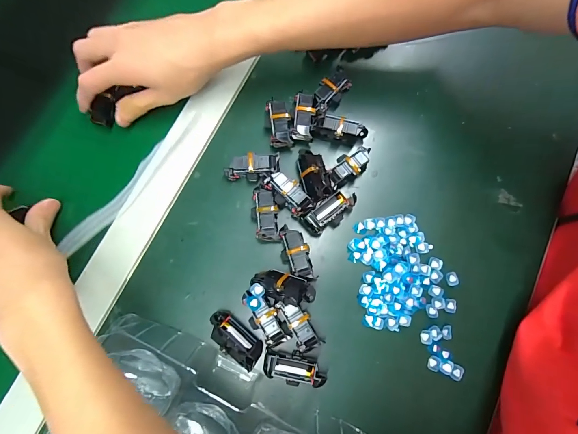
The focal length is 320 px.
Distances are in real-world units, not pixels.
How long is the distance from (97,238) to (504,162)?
0.41 metres

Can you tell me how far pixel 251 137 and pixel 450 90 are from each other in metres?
0.22

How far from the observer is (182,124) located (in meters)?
0.33

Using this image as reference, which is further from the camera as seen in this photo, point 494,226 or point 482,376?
point 494,226

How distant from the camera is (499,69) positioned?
0.33 m

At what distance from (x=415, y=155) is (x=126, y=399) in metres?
0.32

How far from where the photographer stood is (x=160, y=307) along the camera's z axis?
28.8 cm

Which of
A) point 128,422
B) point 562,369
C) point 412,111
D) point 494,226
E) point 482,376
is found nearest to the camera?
point 128,422

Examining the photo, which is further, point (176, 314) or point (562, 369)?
point (176, 314)

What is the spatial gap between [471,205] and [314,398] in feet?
0.79

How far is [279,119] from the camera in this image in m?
0.32

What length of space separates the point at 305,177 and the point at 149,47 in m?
0.18

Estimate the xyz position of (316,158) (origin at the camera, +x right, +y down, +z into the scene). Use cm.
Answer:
(2.6, -5.6, 30.5)

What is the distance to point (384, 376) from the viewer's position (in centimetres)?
27.7

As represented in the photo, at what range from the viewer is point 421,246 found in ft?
0.99

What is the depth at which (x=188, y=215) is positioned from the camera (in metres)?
0.31

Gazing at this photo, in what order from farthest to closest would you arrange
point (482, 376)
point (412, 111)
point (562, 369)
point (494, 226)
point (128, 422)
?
point (412, 111), point (494, 226), point (482, 376), point (562, 369), point (128, 422)

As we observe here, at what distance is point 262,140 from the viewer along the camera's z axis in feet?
1.09

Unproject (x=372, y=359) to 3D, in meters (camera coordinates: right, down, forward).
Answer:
(0.076, 0.129, 0.281)

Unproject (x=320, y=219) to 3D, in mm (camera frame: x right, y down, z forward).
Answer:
(29, 3, 292)

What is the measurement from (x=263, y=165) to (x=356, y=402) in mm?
232

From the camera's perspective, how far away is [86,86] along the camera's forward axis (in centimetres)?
30.1
